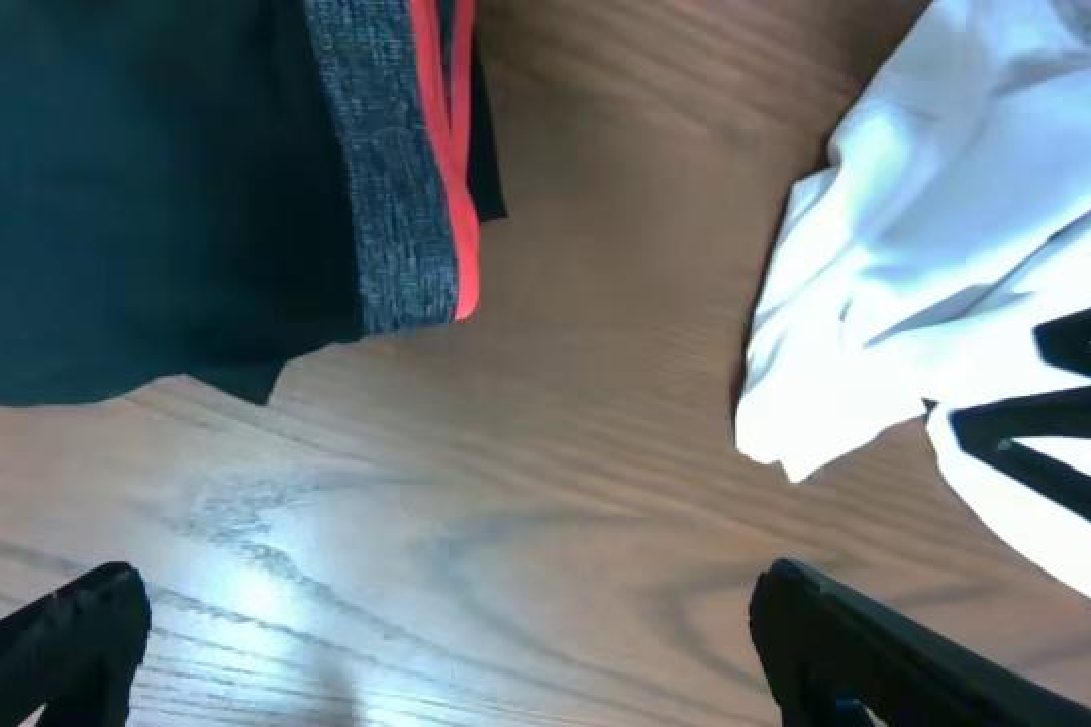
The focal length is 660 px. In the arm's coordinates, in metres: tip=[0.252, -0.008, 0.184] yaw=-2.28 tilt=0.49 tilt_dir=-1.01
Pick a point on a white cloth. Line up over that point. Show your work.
White cloth: pixel (936, 253)
Where the gripper would land: (379, 444)
Offset right in the picture ≈ 0.249 m
Offset up in the picture ≈ 0.087 m
Picture right, in the arm's axes = (cos(yaw), sin(yaw)) = (cos(-2.28), sin(-2.28)) = (-0.651, -0.759)
Picture up, in the arm's axes = (-sin(yaw), cos(yaw)) = (0.759, -0.651)
Move = offset right · picture right + offset up · picture up = 0.249 · (-0.651, -0.759) + 0.087 · (0.759, -0.651) = (-0.096, -0.246) m
New position = tip + move = (0.252, -0.008) + (-0.096, -0.246) = (0.156, -0.254) m
Distance to move = √((-0.096)² + (-0.246)²) = 0.264 m
Already lined up (within 0.02 m)? 0.264 ≥ 0.02, so no
